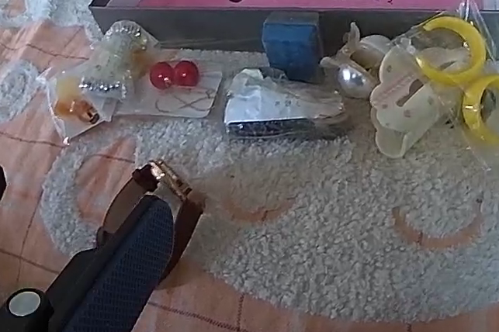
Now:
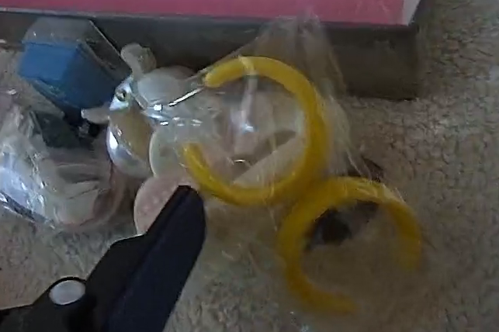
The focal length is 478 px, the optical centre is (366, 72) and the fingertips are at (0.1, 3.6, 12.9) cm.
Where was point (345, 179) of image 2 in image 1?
[491, 73]
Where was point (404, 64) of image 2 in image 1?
out of view
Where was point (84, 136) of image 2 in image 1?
[313, 79]
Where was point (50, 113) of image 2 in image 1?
[277, 71]
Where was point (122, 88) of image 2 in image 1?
[341, 49]
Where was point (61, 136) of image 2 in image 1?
[295, 79]
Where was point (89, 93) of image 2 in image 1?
[315, 54]
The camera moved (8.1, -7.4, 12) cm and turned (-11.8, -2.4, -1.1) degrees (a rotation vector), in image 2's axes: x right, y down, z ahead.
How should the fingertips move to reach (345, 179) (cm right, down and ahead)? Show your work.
Match in image 1: (491, 73)
Lens distortion: small
Corrected for the turn = (491, 73) rotated by (11.8, 2.4, 1.1) degrees = (516, -25)
Parallax in y = -25 - 179 = -204 px
Pixels from centre = -25 - 72 = -97 px
Depth = (focal length · move down - pixels from centre · move ahead) / parallax = (478 · (-7.4) - (-97) · 12) / (-204) = (-3537.2 - (-1164)) / (-204) = -2373.2 / (-204) = 11.6 cm
Right of the camera = (x - centre x) · depth / focal length = (345 - 366) · 11.6 / 478 = -0.5 cm
Down from the camera = (y - centre y) · depth / focal length = (179 - 72) · 11.6 / 478 = 2.6 cm
From the fingertips = (right, down, depth) - fingertips = (-0.5, 2.6, 11.6) - (0.1, 3.6, 12.9) = (-0.6, -1.0, -1.3) cm
Would closing now pinch that exact spot? maybe
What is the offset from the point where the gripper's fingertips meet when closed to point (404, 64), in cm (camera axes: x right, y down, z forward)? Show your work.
Match in image 1: out of view, so can't triangulate
Estimated depth ≈ 14.2 cm
Right of the camera = (x - centre x) · depth / focal length = (404 - 366) · 14.2 / 478 = 1.1 cm
Down from the camera = (y - centre y) · depth / focal length = (64 - 72) · 14.2 / 478 = -0.2 cm
From the fingertips = (right, down, depth) - fingertips = (1.1, -0.2, 14.2) - (0.1, 3.6, 12.9) = (1.0, -3.8, 1.3) cm
Would closing now pinch that exact spot? no
